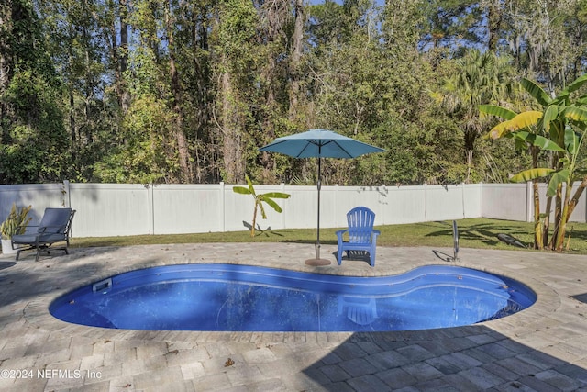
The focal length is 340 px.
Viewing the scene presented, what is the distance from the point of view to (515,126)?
7.75 metres

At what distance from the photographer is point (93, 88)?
21.8 m

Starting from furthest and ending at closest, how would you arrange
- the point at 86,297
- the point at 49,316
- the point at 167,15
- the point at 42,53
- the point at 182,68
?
the point at 182,68
the point at 167,15
the point at 42,53
the point at 86,297
the point at 49,316

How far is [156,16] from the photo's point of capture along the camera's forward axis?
1556cm

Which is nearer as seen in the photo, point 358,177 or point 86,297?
point 86,297

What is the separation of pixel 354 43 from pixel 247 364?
62.4 ft

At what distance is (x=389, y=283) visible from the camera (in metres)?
6.61

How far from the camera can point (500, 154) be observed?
19.4 metres

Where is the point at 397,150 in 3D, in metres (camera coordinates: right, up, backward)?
(5.39, 2.37, -17.78)

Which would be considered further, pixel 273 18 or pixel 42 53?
pixel 273 18

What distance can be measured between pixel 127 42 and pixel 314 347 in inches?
783

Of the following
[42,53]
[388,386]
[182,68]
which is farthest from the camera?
[182,68]

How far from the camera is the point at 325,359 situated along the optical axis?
3297mm

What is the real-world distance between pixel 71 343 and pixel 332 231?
10.5 metres

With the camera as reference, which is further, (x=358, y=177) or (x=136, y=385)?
(x=358, y=177)

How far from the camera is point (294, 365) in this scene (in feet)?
10.4

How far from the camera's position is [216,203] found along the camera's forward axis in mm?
12969

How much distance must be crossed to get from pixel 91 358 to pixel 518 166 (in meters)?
22.4

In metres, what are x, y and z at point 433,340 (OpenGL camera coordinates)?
(1.52, -1.56, -3.73)

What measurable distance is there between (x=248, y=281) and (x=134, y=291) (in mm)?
2212

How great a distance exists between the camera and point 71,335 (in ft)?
12.6

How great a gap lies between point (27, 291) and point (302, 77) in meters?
16.8

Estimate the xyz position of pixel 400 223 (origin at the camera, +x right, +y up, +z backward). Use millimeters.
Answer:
(4900, -1262, -15750)
